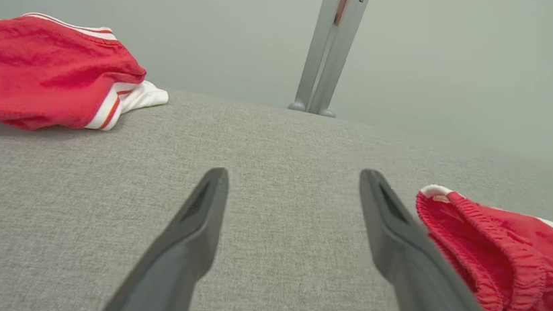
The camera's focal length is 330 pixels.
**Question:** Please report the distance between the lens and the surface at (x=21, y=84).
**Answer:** 267 mm

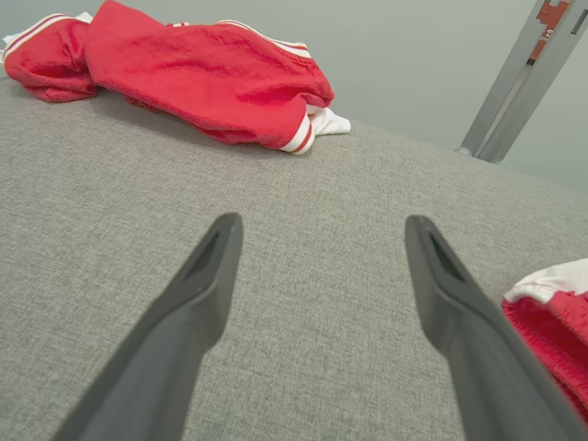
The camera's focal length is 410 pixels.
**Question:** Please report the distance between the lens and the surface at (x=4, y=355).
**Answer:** 169 mm

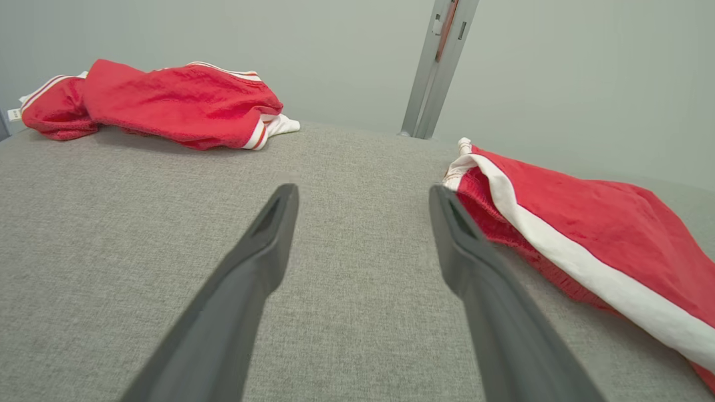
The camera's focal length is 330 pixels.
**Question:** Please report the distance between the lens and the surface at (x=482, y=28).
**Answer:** 632 mm

